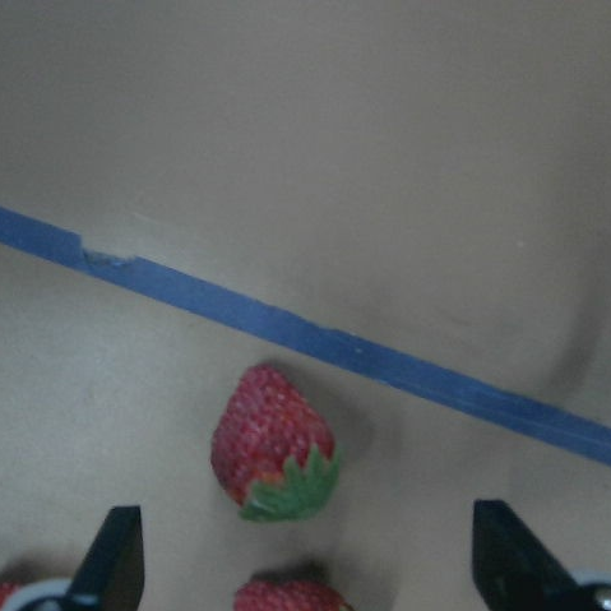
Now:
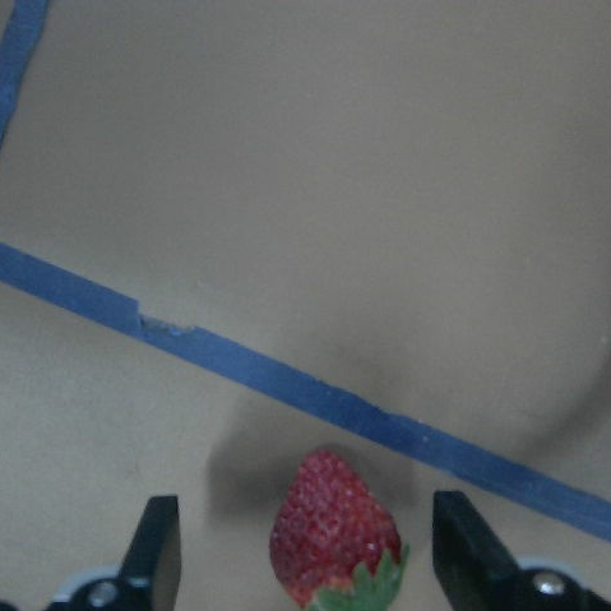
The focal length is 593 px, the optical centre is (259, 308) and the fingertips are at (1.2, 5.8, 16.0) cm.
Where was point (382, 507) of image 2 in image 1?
[314, 410]
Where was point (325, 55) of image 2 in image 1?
out of view
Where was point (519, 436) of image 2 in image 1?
[448, 343]
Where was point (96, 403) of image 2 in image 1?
[47, 336]
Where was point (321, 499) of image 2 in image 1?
[254, 403]
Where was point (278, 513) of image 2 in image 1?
[218, 421]
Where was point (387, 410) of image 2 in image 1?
[321, 325]
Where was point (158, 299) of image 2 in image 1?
[99, 232]
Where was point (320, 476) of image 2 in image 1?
[255, 385]
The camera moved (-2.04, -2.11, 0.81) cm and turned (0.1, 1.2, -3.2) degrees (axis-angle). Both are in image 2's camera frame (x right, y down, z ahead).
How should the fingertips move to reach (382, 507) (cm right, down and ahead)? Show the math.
In image 1: (314, 410)
Lens distortion: small
With the camera's turn undone = (314, 410) rotated by (-0.1, -1.2, 3.2) degrees = (296, 413)
Disparity in y = 413 - 507 = -94 px
Pixels from centre = 413 - 308 = 105 px
Depth = (focal length * move down - pixels from centre * move ahead) / disparity = (593 * (-2.11) - 105 * 0.81) / (-94) = (-1251.23 - 85.05) / (-94) = -1336.28 / (-94) = 14.2 cm
Right of the camera = (x - centre x) * depth / focal length = (382 - 259) * 14.2 / 593 = 2.9 cm
Down from the camera = (y - centre y) * depth / focal length = (507 - 308) * 14.2 / 593 = 4.8 cm
From the fingertips = (right, down, depth) - fingertips = (2.9, 4.8, 14.2) - (1.2, 5.8, 16.0) = (1.7, -1.0, -1.8) cm
If I closed now, would that point be between the fingertips? maybe
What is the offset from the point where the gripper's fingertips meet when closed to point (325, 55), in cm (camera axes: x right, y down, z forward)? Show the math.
In image 1: out of view, so can't triangulate
Estimated depth ≈ 14.8 cm
Right of the camera = (x - centre x) * depth / focal length = (325 - 259) * 14.8 / 593 = 1.6 cm
Down from the camera = (y - centre y) * depth / focal length = (55 - 308) * 14.8 / 593 = -6.3 cm
From the fingertips = (right, down, depth) - fingertips = (1.6, -6.3, 14.8) - (1.2, 5.8, 16.0) = (0.4, -12.1, -1.2) cm
If I closed now, would that point be between the fingertips? no
